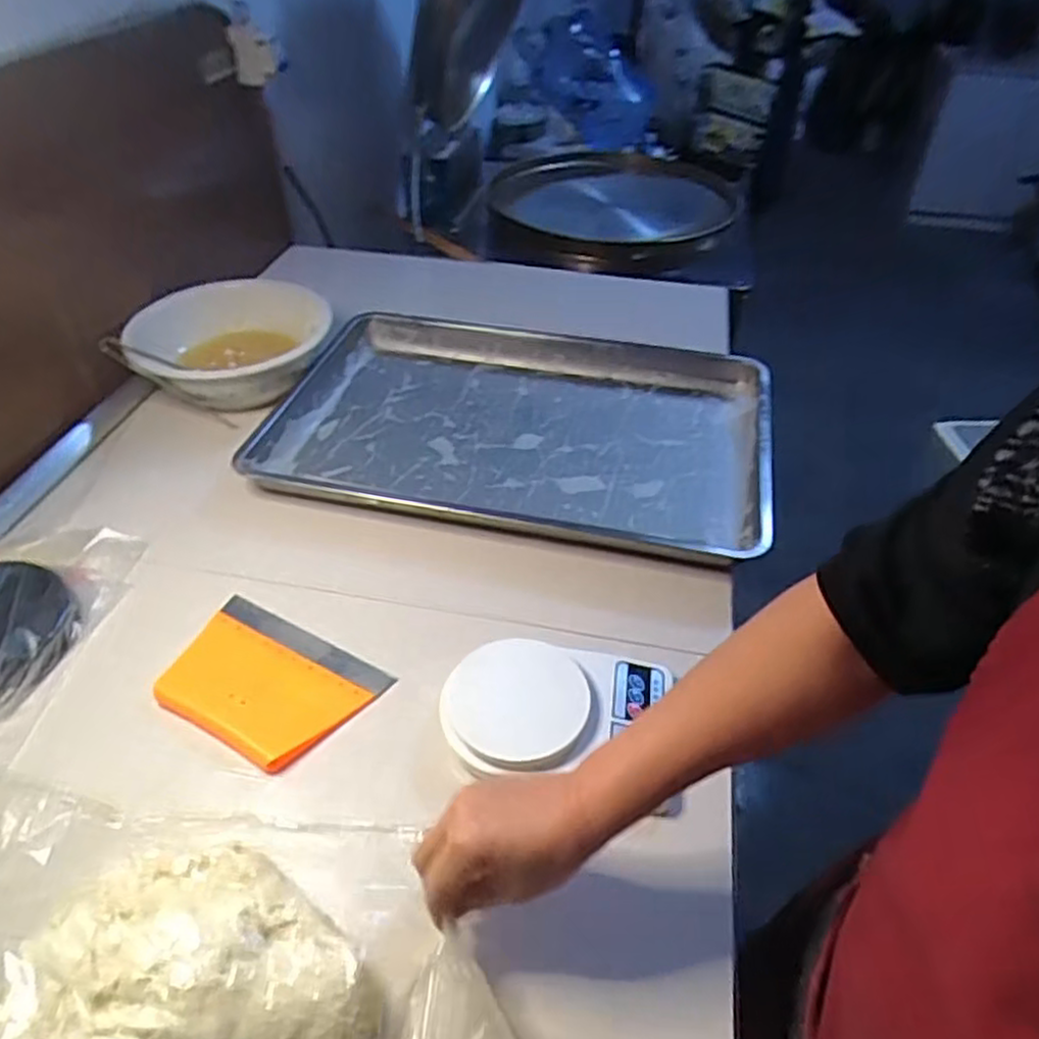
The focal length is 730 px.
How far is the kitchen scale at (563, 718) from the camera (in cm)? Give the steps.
Edge pixels: (438, 709), (673, 684)
Real size ≈ 20.2 cm
Apparent size = √((673 - 438)² + (709 - 684)²) = 236 px
Depth = focal length × real size / apparent size = 730 × 20.2 / 236 = 62.5 cm
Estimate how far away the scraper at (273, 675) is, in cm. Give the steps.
Edge pixels: (153, 692), (394, 679)
Real size ≈ 21.9 cm
Apparent size = √((394 - 153)² + (692 - 679)²) = 241 px
Depth = focal length × real size / apparent size = 730 × 21.9 / 241 = 66.3 cm
